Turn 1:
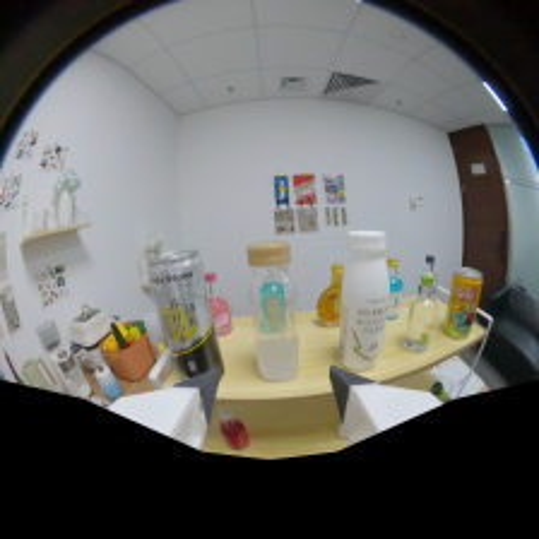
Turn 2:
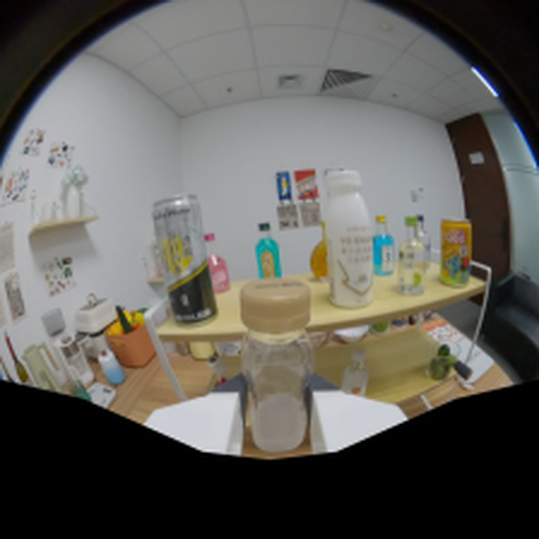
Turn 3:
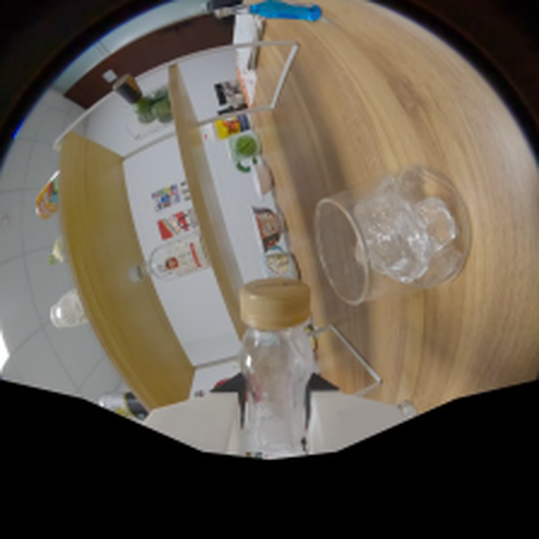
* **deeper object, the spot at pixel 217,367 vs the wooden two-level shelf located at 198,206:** The spot at pixel 217,367.
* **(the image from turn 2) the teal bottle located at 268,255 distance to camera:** 12.3 in.
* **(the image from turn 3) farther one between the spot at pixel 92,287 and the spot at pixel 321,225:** The spot at pixel 92,287.
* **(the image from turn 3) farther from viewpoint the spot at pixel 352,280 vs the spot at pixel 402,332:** The spot at pixel 402,332.
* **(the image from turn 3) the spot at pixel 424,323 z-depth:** 5.6 in.
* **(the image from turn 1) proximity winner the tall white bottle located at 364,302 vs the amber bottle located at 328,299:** The tall white bottle.
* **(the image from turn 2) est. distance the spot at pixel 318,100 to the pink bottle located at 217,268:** 93.1 in.
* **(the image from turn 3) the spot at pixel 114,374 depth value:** 59.0 in.
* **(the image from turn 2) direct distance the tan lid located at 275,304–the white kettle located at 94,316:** 33.5 in.
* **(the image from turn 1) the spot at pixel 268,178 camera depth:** 73.2 in.
